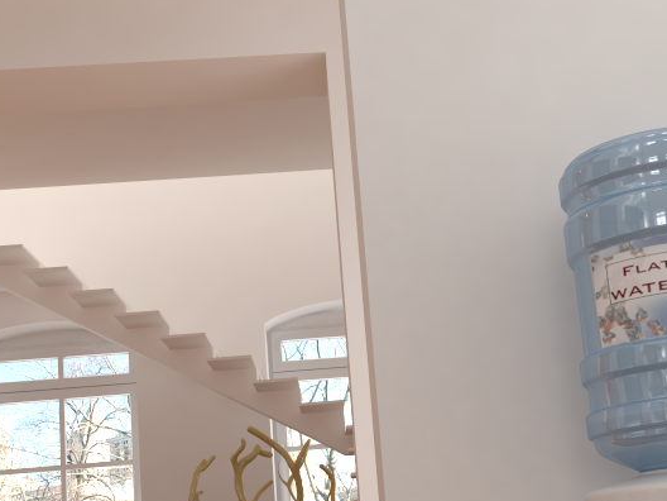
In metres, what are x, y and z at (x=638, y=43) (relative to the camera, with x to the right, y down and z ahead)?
(0.65, -0.44, 2.39)

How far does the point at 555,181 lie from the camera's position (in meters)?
2.31

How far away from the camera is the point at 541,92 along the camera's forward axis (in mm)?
2357

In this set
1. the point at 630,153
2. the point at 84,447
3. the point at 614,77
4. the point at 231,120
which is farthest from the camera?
the point at 84,447

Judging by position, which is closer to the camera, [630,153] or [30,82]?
[630,153]

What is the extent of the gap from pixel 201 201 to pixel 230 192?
0.24 metres

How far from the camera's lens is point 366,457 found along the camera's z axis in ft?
15.0

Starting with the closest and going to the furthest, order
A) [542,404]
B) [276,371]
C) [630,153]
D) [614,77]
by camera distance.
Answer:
[630,153]
[542,404]
[614,77]
[276,371]

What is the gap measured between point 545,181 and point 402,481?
2.24 feet

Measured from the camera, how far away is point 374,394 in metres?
2.30

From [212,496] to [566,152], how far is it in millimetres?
6571

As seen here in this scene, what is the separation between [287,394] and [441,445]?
19.1 feet

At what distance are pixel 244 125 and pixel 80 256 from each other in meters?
2.57

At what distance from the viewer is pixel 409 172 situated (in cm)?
231

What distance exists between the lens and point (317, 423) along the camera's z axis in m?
7.88

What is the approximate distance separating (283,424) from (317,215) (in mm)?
1803

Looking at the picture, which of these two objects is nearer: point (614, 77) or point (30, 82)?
point (614, 77)

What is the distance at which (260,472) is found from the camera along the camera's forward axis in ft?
27.7

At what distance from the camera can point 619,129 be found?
2.33m

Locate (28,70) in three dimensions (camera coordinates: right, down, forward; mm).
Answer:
(-1324, -780, 5044)

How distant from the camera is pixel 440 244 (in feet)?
7.46

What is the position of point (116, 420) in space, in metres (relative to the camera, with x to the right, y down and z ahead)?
(-2.04, 1.61, 10.66)

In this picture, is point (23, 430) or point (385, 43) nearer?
point (385, 43)
